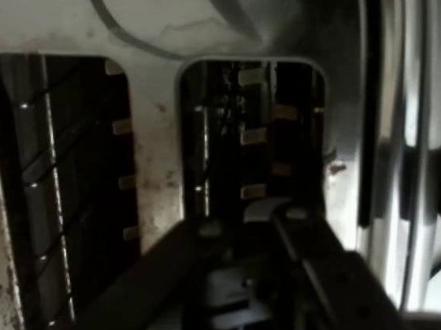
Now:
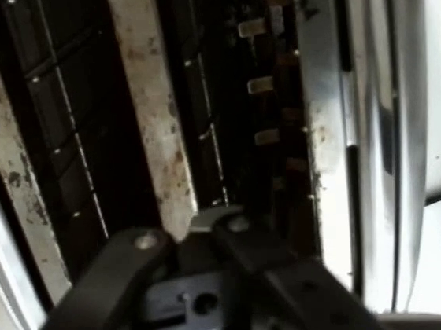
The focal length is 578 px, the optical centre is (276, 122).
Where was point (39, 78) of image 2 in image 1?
moved
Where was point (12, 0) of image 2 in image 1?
moved
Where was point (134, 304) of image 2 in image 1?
on the gripper
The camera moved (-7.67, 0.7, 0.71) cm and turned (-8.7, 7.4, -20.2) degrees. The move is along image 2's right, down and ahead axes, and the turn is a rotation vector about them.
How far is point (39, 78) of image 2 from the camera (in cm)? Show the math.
Match in image 1: it moved, so can't triangulate
Estimated depth ≈ 17.0 cm
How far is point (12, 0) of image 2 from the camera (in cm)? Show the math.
Match in image 1: it moved, so can't triangulate
Estimated depth ≈ 15.8 cm
